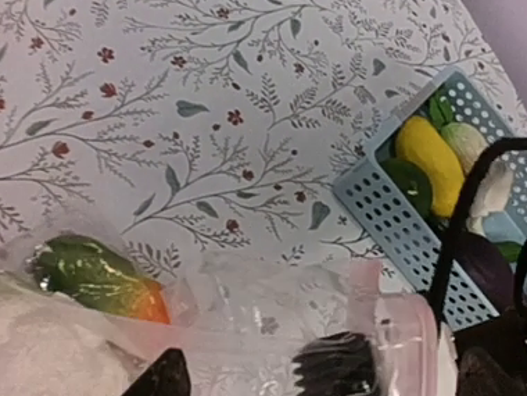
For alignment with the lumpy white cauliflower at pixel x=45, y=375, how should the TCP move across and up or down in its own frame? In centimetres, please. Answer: left by 16.2, down by 13.2
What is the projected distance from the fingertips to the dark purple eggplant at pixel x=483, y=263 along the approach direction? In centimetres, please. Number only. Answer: 28.8
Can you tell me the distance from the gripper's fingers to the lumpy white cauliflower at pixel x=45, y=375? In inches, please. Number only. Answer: 8.8
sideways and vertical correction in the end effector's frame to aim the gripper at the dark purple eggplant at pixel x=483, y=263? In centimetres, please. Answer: right by 16.0, down by 21.9
